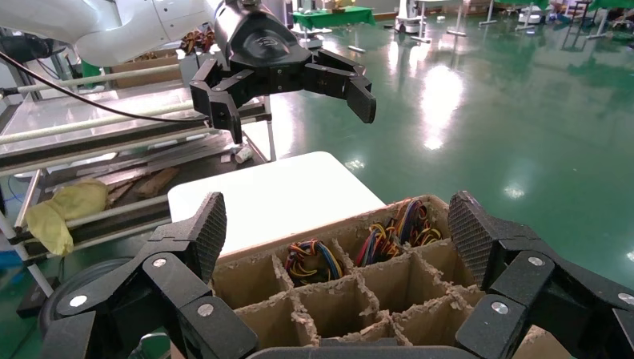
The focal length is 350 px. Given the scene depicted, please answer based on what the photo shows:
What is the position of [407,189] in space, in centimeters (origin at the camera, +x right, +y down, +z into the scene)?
(59.4, 6.7, 231.9)

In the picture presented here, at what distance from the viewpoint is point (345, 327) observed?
509 mm

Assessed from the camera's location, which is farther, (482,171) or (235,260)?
(482,171)

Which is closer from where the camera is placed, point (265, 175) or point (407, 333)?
point (407, 333)

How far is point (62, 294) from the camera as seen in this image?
1.024 metres

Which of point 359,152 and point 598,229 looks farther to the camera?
point 359,152

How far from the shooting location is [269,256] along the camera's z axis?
1.655 ft

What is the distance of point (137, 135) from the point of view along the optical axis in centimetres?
133.0

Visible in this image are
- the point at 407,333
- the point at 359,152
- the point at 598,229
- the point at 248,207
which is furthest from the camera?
the point at 359,152

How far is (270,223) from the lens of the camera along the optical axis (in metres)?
0.981

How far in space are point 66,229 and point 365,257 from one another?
1374 millimetres

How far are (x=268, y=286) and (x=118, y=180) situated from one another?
1581mm

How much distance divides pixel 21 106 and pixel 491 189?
8.498 feet

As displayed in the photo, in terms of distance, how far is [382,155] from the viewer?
2.698 metres

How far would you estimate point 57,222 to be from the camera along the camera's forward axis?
1.360 meters

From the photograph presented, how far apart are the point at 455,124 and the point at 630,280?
5.717ft

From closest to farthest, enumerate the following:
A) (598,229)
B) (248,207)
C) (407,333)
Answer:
(407,333) → (248,207) → (598,229)

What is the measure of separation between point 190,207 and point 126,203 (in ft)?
2.417

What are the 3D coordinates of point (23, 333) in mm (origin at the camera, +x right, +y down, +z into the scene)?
(-1351, 710, 1567)

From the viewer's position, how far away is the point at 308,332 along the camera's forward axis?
403mm

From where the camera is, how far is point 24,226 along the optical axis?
4.538ft

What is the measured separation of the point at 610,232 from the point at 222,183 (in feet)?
6.790

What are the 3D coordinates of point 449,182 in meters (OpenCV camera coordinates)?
(0.891, 0.020, 2.360)
